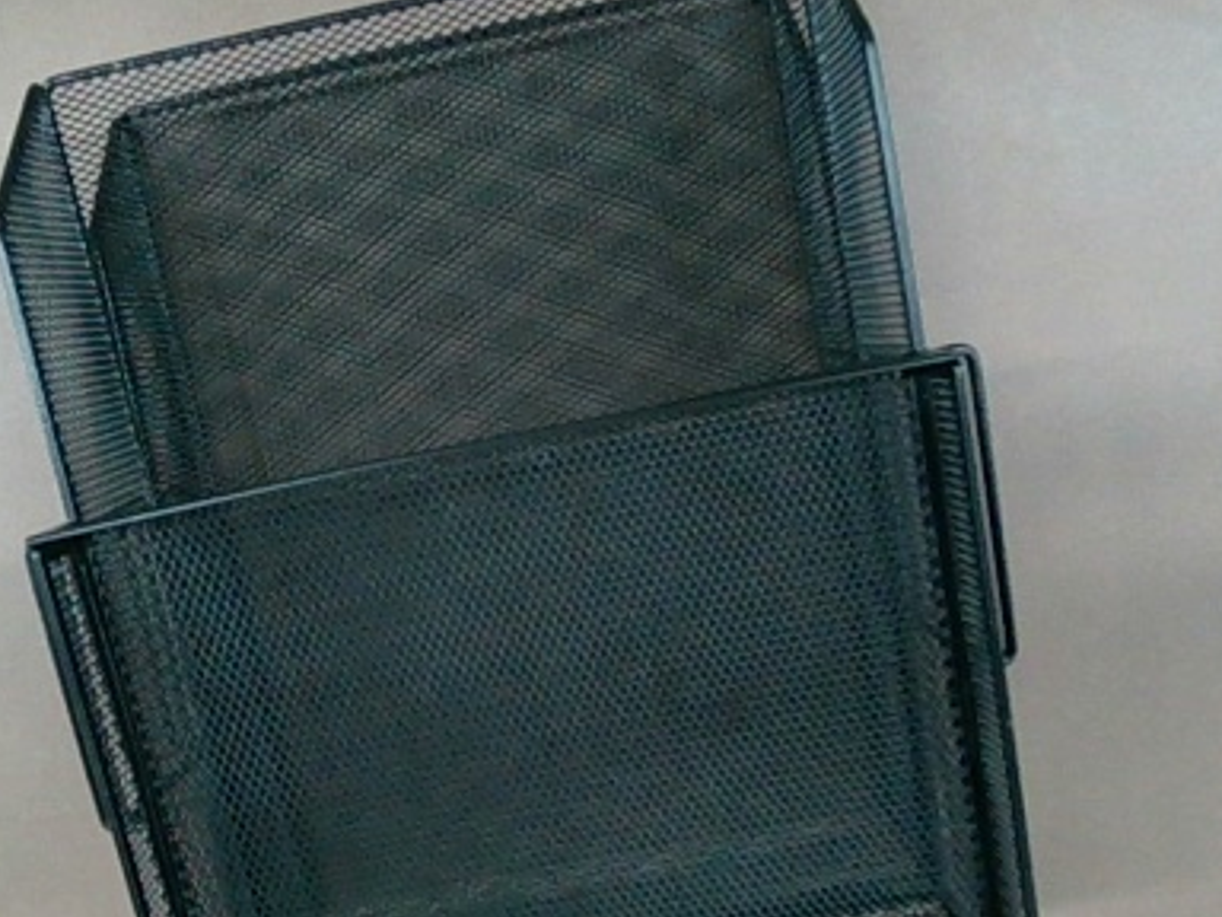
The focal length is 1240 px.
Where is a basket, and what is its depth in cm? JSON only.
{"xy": [488, 743], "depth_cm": 48.5}
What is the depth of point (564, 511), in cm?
46.9
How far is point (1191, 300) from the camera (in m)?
0.449
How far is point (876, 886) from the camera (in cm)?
45.4
